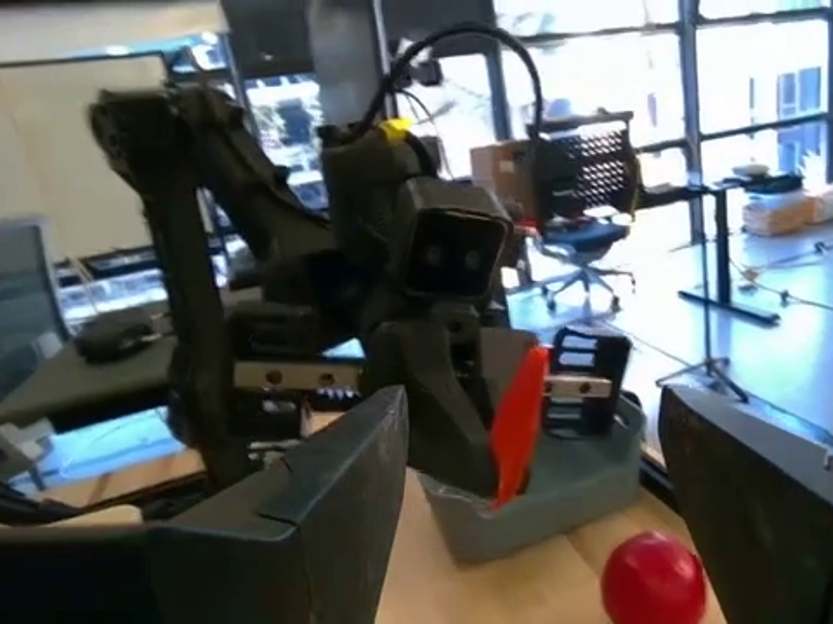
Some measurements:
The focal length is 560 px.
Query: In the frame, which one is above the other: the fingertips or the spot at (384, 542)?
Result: In the frame, the fingertips are above the spot at (384, 542).
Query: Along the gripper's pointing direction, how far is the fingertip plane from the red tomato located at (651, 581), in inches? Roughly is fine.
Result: Looks like 7 in.
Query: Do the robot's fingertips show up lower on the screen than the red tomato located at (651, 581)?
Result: No.
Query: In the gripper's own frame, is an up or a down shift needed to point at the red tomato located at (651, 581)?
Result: It's down in the gripper's frame.
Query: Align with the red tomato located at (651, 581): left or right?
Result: It's right for the red tomato located at (651, 581).
